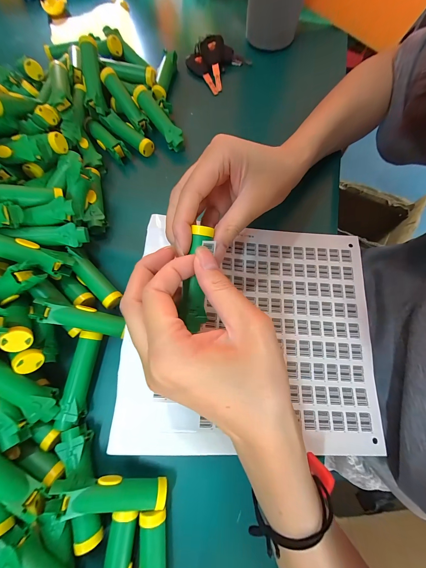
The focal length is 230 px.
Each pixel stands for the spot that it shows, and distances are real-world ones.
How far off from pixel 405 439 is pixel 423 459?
0.069 ft

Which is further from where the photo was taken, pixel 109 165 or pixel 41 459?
pixel 109 165

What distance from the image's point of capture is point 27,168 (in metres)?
0.246

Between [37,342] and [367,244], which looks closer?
[37,342]

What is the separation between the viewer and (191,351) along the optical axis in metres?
0.114

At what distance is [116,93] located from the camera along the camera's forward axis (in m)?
0.283

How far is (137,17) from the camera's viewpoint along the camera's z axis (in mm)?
415

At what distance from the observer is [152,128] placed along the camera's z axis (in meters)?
0.289

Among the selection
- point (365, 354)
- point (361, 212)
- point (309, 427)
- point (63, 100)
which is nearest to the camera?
point (309, 427)

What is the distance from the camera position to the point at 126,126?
0.286 metres

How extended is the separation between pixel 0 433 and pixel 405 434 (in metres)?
0.372

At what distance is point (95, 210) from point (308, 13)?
1.451ft

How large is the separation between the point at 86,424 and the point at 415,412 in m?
0.325

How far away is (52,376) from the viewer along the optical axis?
0.210 m

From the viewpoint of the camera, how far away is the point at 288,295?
232mm

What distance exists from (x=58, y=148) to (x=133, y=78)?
15.1 centimetres

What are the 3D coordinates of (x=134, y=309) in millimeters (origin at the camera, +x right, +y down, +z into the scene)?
(-48, 16, 139)

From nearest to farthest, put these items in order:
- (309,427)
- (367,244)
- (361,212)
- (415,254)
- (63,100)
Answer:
(309,427), (63,100), (415,254), (367,244), (361,212)

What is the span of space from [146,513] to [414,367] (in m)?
0.286

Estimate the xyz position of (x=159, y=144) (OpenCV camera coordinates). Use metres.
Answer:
(-0.071, -0.183, 0.298)

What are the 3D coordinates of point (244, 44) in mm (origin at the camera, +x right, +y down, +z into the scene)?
(48, -365, 345)

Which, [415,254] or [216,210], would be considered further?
[415,254]

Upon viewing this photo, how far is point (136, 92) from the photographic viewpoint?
27.2 cm
